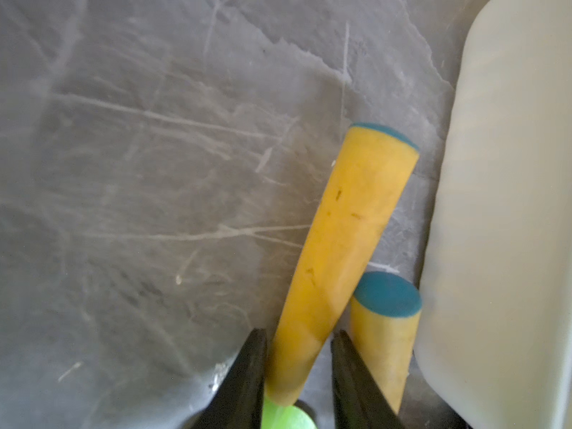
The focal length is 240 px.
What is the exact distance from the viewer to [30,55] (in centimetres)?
6.9

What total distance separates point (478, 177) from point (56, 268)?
0.172 metres

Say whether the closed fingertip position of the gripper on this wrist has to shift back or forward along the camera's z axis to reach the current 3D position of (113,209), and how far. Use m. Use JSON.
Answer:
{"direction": "back", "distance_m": 0.017}

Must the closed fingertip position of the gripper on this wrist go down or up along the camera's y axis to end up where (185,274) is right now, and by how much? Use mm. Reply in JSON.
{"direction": "up", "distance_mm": 28}

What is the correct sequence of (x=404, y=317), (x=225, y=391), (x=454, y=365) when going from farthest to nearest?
(x=454, y=365), (x=404, y=317), (x=225, y=391)

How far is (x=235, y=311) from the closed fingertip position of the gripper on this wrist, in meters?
0.026

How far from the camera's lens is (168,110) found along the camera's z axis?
0.083 m

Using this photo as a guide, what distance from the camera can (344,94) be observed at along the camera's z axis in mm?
109

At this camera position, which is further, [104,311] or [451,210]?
[451,210]

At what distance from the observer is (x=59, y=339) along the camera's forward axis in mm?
78

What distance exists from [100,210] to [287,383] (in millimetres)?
91

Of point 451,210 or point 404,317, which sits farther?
point 451,210

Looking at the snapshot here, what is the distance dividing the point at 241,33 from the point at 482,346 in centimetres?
15.1

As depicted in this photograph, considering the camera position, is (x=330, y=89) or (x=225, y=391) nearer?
(x=225, y=391)

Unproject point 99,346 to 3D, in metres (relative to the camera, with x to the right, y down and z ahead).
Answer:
(-0.062, 0.041, 0.082)

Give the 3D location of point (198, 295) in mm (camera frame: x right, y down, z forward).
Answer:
(-33, 29, 93)

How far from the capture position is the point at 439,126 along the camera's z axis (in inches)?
5.34

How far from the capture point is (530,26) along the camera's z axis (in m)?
0.098

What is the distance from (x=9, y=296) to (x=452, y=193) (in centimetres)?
18.1

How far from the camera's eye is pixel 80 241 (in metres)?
0.077

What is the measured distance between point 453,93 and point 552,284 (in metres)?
0.107

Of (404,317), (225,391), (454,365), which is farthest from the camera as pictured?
(454,365)

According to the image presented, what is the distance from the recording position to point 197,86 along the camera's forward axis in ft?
0.281

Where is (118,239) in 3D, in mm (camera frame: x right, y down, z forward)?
(-55, 8, 81)

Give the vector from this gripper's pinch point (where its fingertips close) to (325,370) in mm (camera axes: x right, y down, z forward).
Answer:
(17, 23, 22)

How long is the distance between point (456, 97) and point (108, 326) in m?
0.193

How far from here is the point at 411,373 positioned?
14.3 centimetres
